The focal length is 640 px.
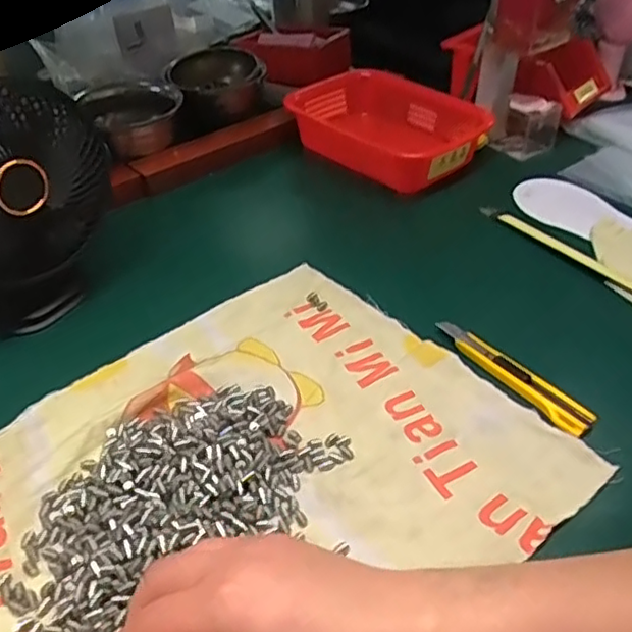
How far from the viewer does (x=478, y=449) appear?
1.386 ft

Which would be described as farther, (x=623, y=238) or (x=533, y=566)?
(x=623, y=238)

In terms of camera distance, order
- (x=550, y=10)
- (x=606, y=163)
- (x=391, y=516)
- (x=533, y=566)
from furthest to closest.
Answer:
(x=606, y=163), (x=550, y=10), (x=391, y=516), (x=533, y=566)

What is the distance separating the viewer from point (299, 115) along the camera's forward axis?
76.8cm

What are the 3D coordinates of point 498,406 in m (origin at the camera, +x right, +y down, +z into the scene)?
(0.128, 0.063, 0.452)

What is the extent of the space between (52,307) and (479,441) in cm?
35.9

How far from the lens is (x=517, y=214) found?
2.146 feet

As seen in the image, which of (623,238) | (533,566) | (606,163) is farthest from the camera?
(606,163)

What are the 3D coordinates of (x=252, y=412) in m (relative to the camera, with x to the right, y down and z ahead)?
(-0.044, 0.066, 0.442)

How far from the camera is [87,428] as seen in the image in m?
0.427

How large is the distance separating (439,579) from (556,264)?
38.9cm

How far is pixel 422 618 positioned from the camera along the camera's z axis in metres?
0.255

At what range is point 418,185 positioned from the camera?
2.283 feet

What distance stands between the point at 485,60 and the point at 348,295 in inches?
16.22

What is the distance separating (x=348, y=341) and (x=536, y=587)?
0.863 feet

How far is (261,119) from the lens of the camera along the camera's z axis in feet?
2.694

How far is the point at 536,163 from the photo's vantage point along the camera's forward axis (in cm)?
76.5

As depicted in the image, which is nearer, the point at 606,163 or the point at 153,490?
the point at 153,490

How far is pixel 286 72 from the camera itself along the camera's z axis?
0.890 m

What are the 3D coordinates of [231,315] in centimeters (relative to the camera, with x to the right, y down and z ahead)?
(-6.9, 0.0, 53.3)

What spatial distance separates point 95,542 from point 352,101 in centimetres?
67.7

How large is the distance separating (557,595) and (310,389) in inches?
9.18

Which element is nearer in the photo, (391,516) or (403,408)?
(391,516)
